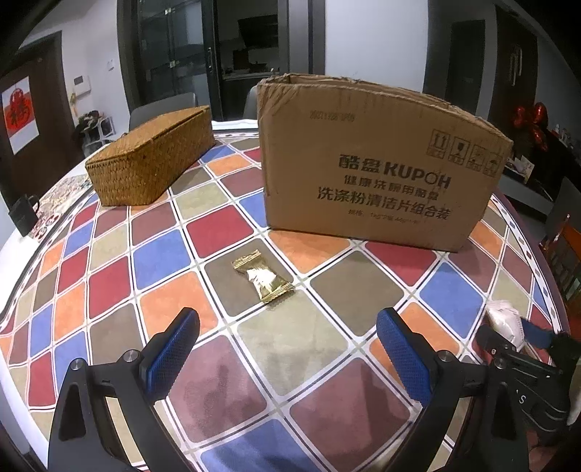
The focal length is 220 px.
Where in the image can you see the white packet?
[502,321]

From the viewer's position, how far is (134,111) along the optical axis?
0.672 meters

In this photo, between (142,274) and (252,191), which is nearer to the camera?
(142,274)

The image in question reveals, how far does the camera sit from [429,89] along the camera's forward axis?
2.220 meters

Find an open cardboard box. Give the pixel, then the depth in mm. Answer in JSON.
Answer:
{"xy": [377, 159], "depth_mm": 158}

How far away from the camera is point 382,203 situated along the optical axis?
18.8 centimetres

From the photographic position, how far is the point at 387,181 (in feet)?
0.556

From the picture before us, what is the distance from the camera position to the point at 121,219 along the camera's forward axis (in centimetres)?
27.2

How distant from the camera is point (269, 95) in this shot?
136mm

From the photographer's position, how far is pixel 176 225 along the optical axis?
0.837 feet

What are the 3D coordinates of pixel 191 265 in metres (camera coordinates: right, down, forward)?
(-0.097, 0.019, 0.211)

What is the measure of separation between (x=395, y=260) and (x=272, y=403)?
174 millimetres

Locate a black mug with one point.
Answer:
(24, 214)

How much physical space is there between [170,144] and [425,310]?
41.0cm

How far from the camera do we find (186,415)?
0.114 metres

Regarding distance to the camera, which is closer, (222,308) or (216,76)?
(222,308)

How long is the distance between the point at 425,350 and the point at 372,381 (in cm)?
8.5

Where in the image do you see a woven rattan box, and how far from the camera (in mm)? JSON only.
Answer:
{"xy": [150, 161], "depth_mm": 268}

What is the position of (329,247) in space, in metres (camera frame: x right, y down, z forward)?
(0.043, 0.001, 0.223)

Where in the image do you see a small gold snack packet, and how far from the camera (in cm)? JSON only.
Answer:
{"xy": [261, 275], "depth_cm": 19.0}

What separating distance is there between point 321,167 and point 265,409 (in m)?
0.188

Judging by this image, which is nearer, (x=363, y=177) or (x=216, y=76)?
(x=363, y=177)
